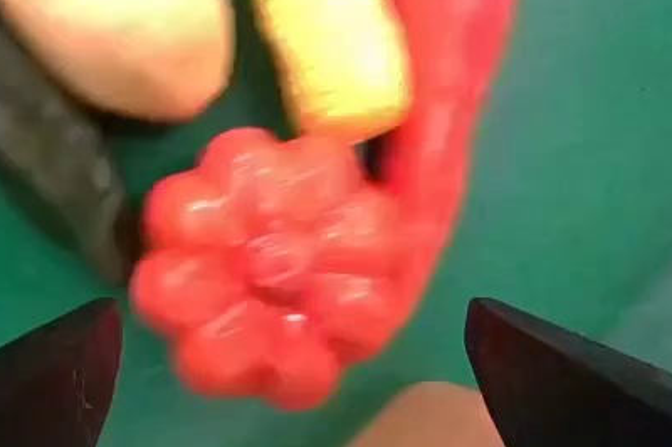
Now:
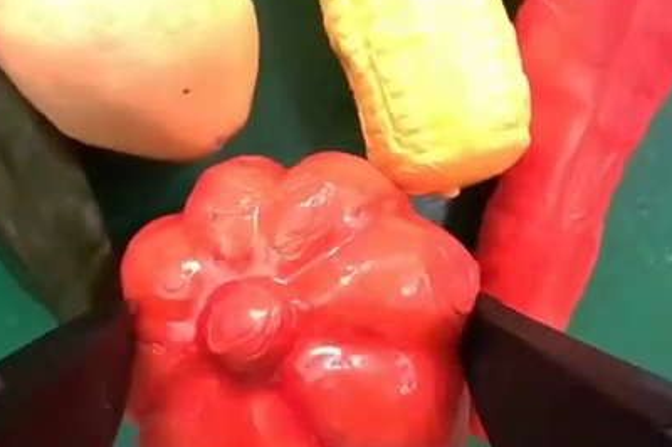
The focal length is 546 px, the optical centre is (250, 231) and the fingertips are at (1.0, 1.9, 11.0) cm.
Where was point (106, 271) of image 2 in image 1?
[126, 213]
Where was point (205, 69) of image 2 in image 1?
[197, 46]
